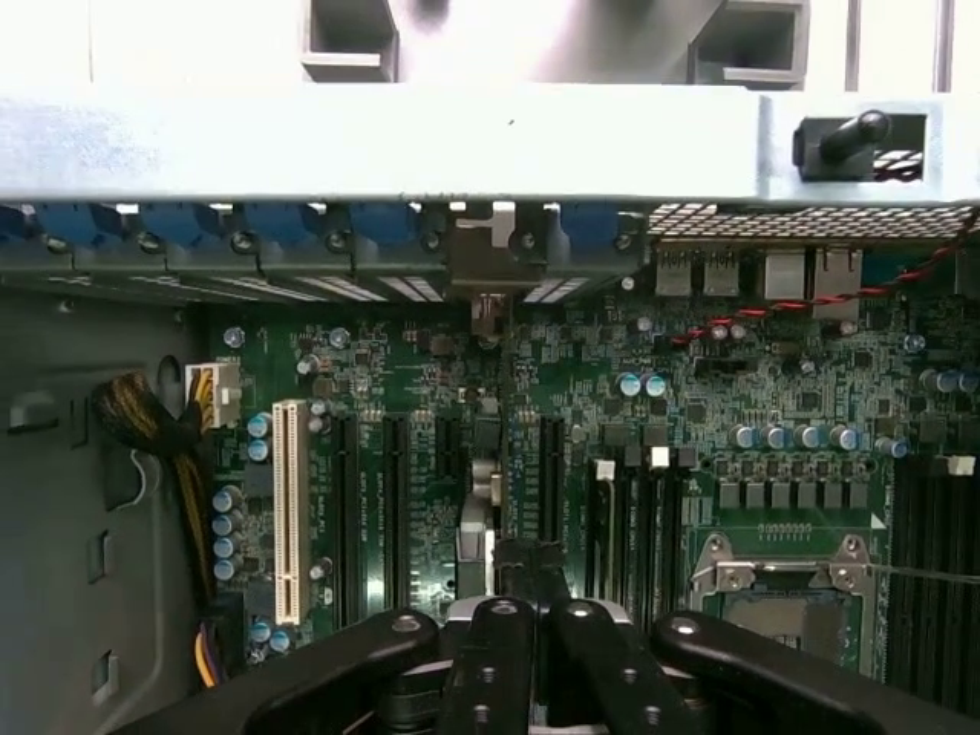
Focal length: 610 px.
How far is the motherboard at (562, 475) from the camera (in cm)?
24.7
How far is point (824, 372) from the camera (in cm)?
24.0
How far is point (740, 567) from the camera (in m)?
0.24
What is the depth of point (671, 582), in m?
0.24
